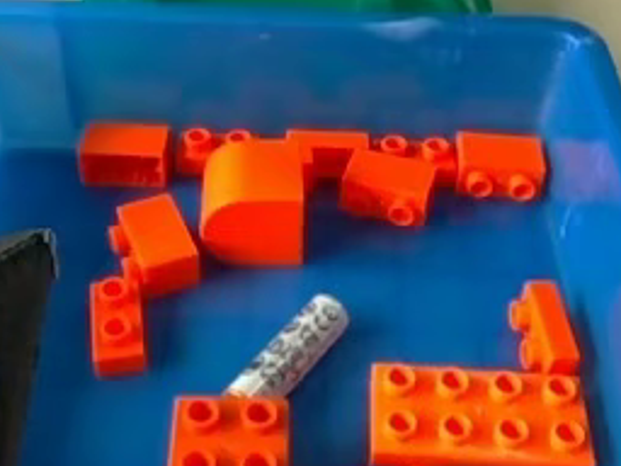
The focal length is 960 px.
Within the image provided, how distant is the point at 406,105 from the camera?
1.114ft

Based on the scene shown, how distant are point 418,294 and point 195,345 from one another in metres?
0.071

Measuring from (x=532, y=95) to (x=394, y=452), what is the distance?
14.9 cm

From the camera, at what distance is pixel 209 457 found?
23.4cm

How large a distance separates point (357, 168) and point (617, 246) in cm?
9.3

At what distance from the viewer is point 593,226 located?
0.290m

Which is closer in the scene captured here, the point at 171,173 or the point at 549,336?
the point at 549,336

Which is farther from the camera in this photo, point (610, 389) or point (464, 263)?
point (464, 263)

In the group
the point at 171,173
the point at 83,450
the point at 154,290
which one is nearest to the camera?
the point at 83,450

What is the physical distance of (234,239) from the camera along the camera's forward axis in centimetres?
30.0

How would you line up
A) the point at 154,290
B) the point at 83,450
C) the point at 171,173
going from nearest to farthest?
the point at 83,450
the point at 154,290
the point at 171,173

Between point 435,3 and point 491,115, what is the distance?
1.76 inches

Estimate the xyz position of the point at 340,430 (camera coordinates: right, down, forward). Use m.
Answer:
(0.008, 0.054, 0.265)

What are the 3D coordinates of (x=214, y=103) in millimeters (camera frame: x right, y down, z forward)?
(-34, -46, 338)

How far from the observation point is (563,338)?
0.275 m

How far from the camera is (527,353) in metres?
0.277

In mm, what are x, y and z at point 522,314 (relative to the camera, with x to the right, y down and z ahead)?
(63, 24, 286)

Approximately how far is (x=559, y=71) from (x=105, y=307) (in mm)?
173

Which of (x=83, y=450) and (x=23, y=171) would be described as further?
(x=23, y=171)

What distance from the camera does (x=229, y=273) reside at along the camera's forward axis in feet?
1.002

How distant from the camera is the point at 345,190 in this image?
324mm

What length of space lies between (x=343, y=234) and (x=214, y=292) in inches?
1.94

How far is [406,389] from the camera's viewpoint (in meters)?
0.261
